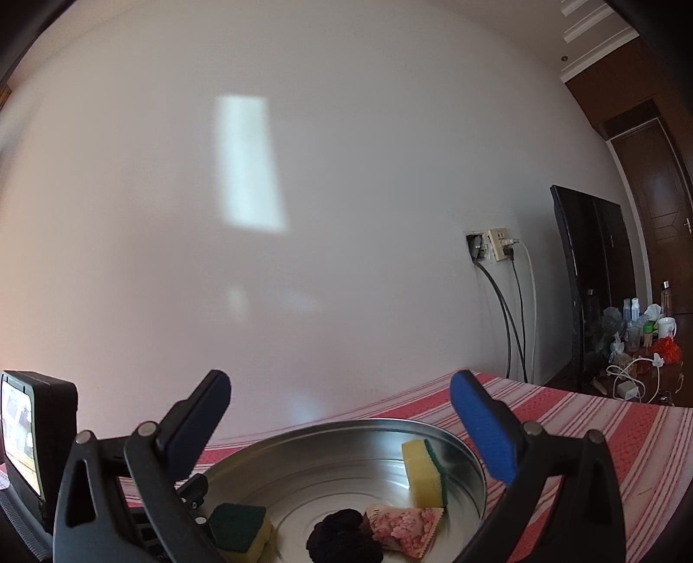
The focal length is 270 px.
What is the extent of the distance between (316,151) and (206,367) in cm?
47.5

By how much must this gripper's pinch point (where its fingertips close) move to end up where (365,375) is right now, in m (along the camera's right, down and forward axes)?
(0.052, 0.112, 0.367)

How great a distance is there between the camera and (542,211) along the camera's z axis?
67.5 centimetres

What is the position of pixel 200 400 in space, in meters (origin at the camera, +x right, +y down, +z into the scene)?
(-0.049, 0.037, 0.081)

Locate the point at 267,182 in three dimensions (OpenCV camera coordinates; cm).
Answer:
(-13.6, -22.3, 46.9)

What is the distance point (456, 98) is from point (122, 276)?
102.8 centimetres

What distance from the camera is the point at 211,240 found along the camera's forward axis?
44.0cm

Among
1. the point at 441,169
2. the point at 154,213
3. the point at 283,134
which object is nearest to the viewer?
the point at 154,213

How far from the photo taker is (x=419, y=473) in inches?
7.14

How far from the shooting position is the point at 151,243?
1.345 feet

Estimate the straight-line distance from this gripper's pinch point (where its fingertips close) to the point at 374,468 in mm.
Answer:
211

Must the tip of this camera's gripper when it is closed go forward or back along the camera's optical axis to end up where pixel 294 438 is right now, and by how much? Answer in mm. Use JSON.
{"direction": "forward", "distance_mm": 155}

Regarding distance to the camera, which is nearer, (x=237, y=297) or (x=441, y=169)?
(x=237, y=297)

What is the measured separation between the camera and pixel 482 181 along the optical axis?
1.985 ft

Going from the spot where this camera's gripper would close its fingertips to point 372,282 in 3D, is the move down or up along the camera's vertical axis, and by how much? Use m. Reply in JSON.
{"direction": "up", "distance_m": 0.066}

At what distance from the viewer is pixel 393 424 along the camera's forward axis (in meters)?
0.27

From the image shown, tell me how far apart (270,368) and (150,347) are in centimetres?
23.5

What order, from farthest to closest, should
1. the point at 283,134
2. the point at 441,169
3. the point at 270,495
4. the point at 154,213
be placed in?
the point at 441,169
the point at 283,134
the point at 154,213
the point at 270,495

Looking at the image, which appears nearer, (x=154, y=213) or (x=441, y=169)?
(x=154, y=213)

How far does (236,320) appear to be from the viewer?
0.45 metres

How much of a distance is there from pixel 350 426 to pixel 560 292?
843 mm

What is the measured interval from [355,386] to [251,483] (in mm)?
290

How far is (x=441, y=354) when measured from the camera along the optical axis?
538 mm

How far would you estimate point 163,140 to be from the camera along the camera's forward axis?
16.26 inches

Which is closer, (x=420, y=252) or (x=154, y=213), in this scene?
(x=154, y=213)

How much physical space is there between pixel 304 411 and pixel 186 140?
60.4cm

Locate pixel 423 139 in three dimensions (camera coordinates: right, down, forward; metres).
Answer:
(0.216, -0.400, 0.566)
